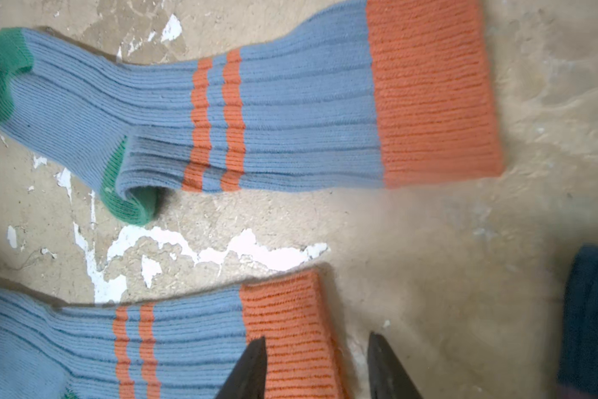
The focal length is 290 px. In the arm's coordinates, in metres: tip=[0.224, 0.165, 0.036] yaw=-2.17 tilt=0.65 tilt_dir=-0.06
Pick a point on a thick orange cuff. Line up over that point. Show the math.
Thick orange cuff: at (291, 317)
Going straight down, the gripper lands at: (340, 325)
Offset right in the picture ≈ -0.019 m
Offset up in the picture ≈ 0.003 m
Picture right, in the arm's axes = (cos(yaw), sin(yaw)) = (cos(-2.17), sin(-2.17)) = (-0.564, -0.826)
Picture up, in the arm's axes = (-sin(yaw), cos(yaw)) = (0.826, -0.564)
Move = offset right * picture right + offset up * picture up = -0.019 * (-0.564, -0.826) + 0.003 * (0.826, -0.564) = (0.013, 0.014) m
Goal = tip + move = (0.224, 0.165) + (0.013, 0.014) = (0.237, 0.179) m
Length of the move = sqrt(0.013^2 + 0.014^2) = 0.019 m
Lined up before the move (within 0.02 m)? 0.019 < 0.02, so yes
